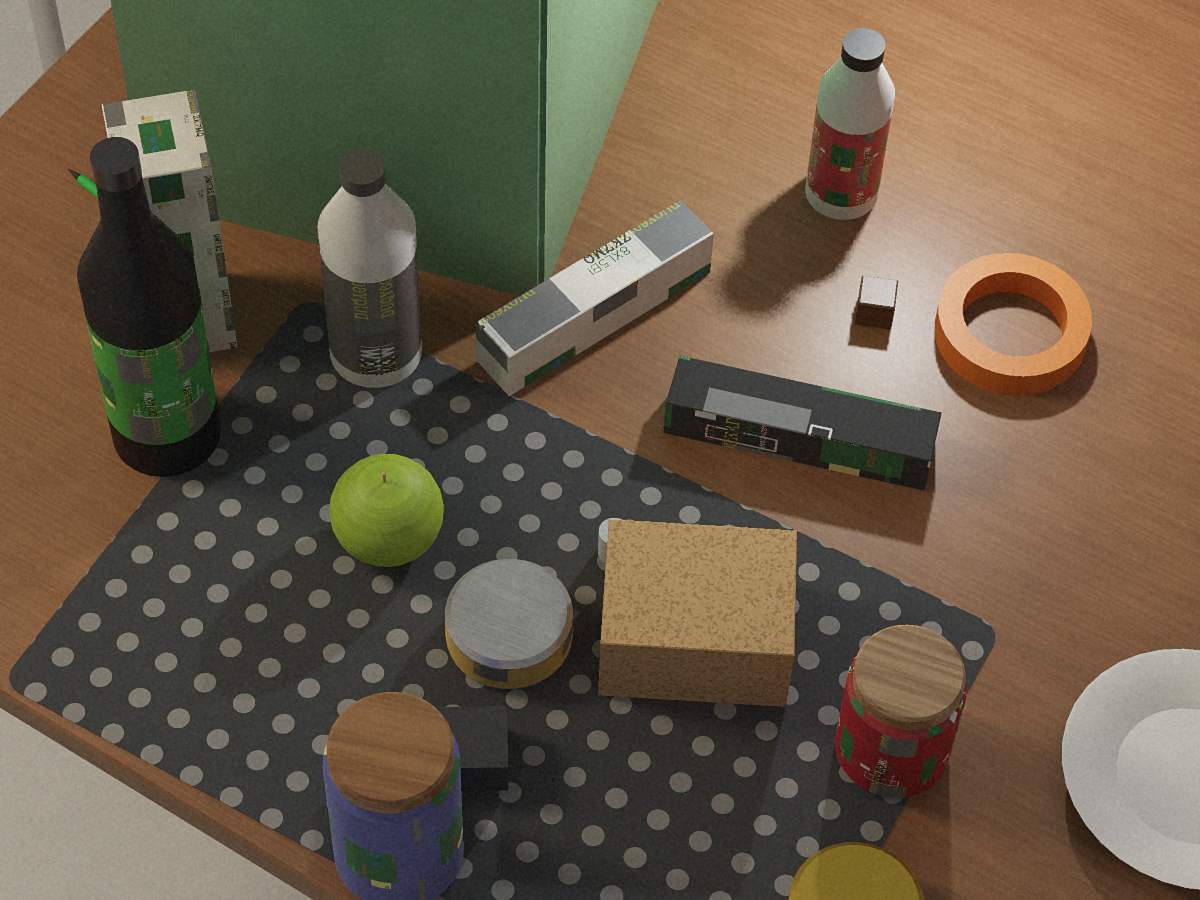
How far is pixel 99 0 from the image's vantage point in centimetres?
322.6

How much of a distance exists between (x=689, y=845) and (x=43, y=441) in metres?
0.543

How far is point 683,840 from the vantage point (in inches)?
69.69

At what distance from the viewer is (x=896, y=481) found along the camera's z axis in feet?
6.313

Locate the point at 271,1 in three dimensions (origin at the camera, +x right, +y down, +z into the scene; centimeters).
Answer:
(-21.8, -29.8, 182.6)

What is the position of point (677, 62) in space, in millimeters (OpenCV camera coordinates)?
(60, -302, 2143)

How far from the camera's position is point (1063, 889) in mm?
1758

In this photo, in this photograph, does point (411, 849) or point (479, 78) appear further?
point (479, 78)

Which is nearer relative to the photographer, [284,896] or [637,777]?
[637,777]

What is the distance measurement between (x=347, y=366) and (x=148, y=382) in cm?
17.6

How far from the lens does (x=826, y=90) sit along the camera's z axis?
197.0cm

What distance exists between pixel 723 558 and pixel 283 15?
46.5 cm

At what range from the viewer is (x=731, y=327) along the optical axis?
200.1cm

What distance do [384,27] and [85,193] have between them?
1.161 ft

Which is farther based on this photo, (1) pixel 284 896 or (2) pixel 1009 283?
(1) pixel 284 896

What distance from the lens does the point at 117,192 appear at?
66.73 inches

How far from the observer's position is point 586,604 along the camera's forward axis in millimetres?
1867
